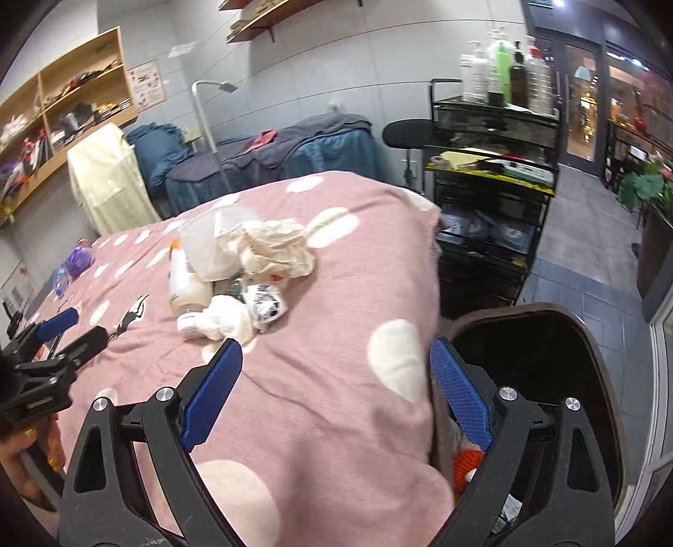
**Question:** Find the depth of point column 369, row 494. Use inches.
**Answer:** 4.1 in.

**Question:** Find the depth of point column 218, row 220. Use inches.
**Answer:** 11.2 in.

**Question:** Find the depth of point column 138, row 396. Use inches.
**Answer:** 7.0 in.

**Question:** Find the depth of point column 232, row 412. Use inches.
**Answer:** 6.3 in.

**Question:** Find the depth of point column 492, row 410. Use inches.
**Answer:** 2.5 in.

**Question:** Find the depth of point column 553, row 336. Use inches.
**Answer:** 9.1 in.

